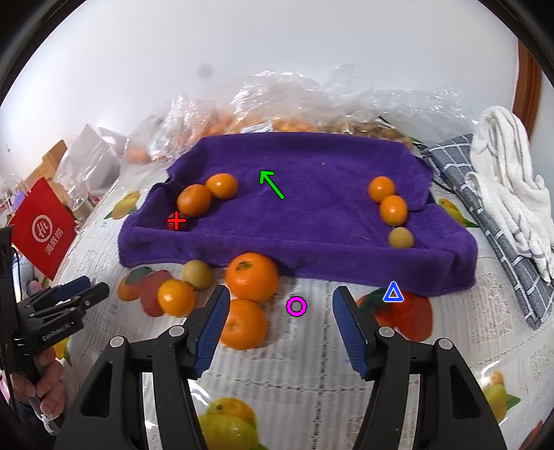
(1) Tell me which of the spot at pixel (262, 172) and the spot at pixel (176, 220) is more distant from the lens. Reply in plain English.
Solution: The spot at pixel (262, 172) is more distant.
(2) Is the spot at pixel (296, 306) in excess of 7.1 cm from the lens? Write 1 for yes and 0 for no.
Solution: 1
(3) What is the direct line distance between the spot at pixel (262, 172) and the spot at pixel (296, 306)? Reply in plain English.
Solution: I get 18.9 cm.
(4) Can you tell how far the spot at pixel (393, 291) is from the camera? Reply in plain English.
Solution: Looks like 16.6 cm.
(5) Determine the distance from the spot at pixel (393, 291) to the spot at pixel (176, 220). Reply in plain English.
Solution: It's about 23.0 cm.
